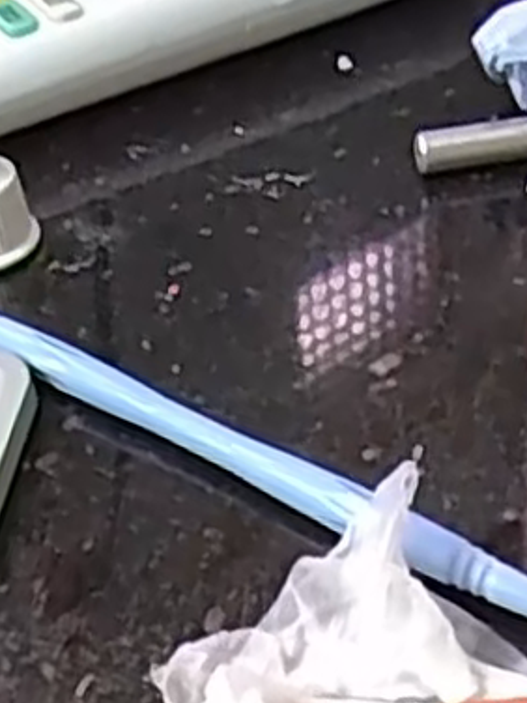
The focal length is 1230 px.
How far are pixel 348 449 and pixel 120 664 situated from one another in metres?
0.048

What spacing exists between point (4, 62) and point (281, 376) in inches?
3.91

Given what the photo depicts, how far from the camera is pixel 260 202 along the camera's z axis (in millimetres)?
236

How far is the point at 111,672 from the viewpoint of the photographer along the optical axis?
15.6cm

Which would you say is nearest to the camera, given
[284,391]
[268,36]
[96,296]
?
[284,391]

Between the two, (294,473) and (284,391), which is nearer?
(294,473)

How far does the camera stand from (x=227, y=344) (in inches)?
8.02

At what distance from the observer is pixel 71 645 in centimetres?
16.0

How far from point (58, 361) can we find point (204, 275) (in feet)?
0.120

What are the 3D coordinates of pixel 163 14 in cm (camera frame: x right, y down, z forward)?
(-2.1, -7.2, 26.2)

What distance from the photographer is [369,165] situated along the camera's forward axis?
9.58 inches

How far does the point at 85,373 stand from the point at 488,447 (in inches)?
2.50

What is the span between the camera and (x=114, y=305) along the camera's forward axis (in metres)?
0.214

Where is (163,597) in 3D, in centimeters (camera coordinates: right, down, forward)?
(-1.3, 3.3, 16.5)

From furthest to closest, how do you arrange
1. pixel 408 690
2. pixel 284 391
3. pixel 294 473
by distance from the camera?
pixel 284 391 → pixel 294 473 → pixel 408 690

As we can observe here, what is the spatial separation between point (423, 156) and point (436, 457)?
0.076 m

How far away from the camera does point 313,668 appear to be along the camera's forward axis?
0.495 feet

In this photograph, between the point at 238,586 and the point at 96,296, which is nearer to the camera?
the point at 238,586

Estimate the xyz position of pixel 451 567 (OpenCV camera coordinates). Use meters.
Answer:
(0.024, 0.028, 0.159)

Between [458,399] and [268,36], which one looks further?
[268,36]

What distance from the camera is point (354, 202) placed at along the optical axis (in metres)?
0.233

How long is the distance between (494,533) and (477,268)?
0.060 meters

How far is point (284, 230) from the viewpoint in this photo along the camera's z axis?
0.228 metres
